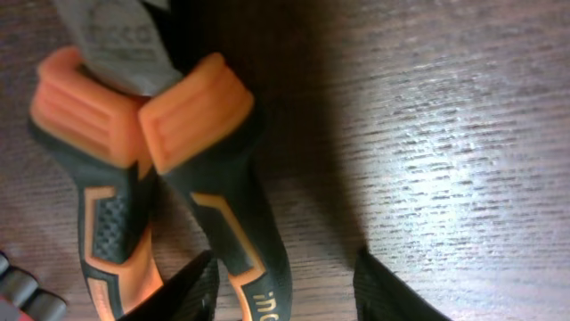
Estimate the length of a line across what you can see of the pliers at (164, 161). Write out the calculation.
Actual size ≈ 3.6 cm
Edges: (72, 178), (255, 145)
Size in the image = √((255 - 72)² + (178 - 145)²) = 186 px
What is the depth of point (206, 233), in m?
0.064
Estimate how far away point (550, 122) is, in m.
0.066
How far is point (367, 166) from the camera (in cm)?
7.5
